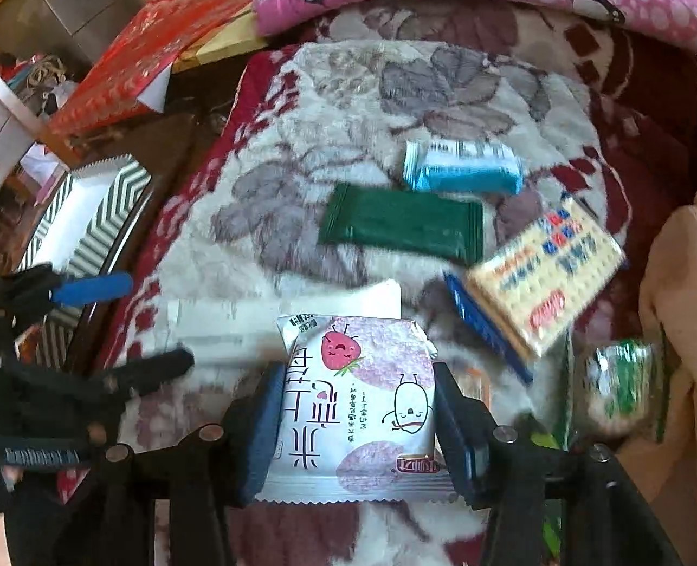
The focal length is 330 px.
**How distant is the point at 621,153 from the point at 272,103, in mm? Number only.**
359

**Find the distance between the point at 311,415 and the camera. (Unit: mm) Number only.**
96

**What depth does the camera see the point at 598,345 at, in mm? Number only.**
132

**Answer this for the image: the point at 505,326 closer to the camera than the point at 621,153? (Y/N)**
Y

